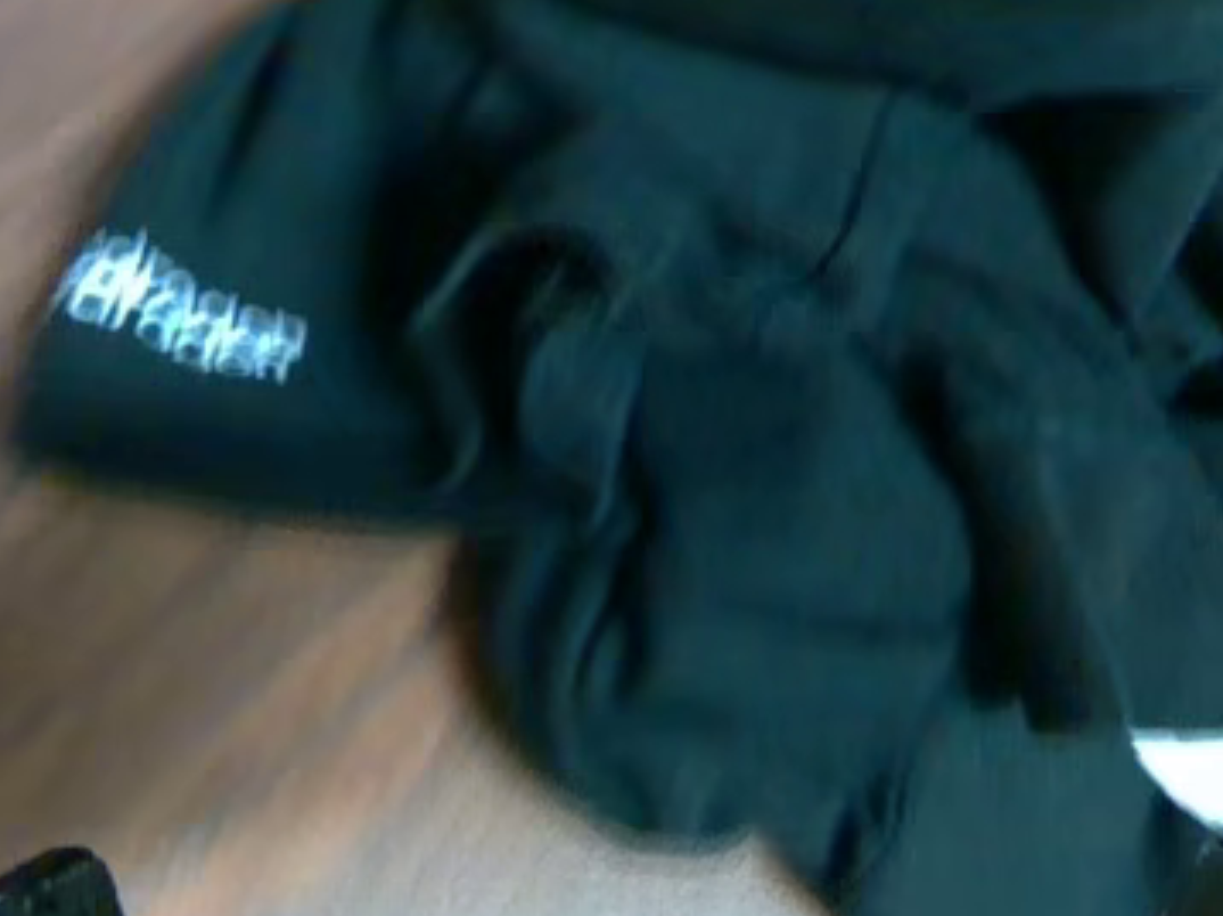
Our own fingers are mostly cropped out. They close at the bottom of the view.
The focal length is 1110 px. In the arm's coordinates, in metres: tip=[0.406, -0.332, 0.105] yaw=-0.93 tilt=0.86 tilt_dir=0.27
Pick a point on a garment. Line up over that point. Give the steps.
Garment: at (746, 292)
Spot straight below the gripper: (397, 893)
Offset right in the image ≈ 0.048 m
Offset up in the image ≈ 0.106 m
Image right, in the arm's axes = (cos(yaw), sin(yaw)) = (cos(-0.93), sin(-0.93)) = (0.598, -0.802)
Image up, in the arm's axes = (-sin(yaw), cos(yaw)) = (0.802, 0.598)
Move = offset right * image right + offset up * image up = 0.048 * (0.598, -0.802) + 0.106 * (0.802, 0.598) = (0.114, 0.025) m
Goal = tip + move = (0.406, -0.332) + (0.114, 0.025) = (0.520, -0.307) m
Distance to move = sqrt(0.114^2 + 0.025^2) = 0.117 m
Lined up before the move (within 0.02 m)? 0.117 >= 0.02, so no
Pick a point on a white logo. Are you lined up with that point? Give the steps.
White logo: at (131, 292)
Spot straight below the gripper: (397, 893)
Offset right in the image ≈ -0.055 m
Offset up in the image ≈ 0.095 m
Image right, in the arm's axes = (cos(yaw), sin(yaw)) = (cos(-0.93), sin(-0.93)) = (0.598, -0.802)
Image up, in the arm's axes = (-sin(yaw), cos(yaw)) = (0.802, 0.598)
Move = offset right * image right + offset up * image up = -0.055 * (0.598, -0.802) + 0.095 * (0.802, 0.598) = (0.043, 0.101) m
Goal = tip + move = (0.406, -0.332) + (0.043, 0.101) = (0.449, -0.231) m
Distance to move = sqrt(0.043^2 + 0.101^2) = 0.110 m
Lined up (within 0.02 m)? 0.110 >= 0.02, so no
